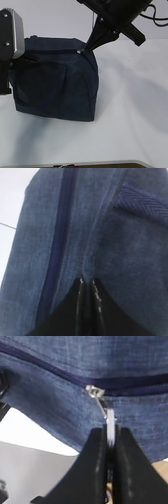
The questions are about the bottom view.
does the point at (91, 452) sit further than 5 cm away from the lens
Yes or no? Yes
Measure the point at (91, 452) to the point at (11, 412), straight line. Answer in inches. About 19.2 in
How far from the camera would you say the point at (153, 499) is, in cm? About 7.4 cm
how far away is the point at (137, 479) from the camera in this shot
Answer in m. About 0.083 m
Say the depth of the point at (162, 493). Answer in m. About 0.076 m
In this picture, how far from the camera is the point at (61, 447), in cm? About 51.2 cm
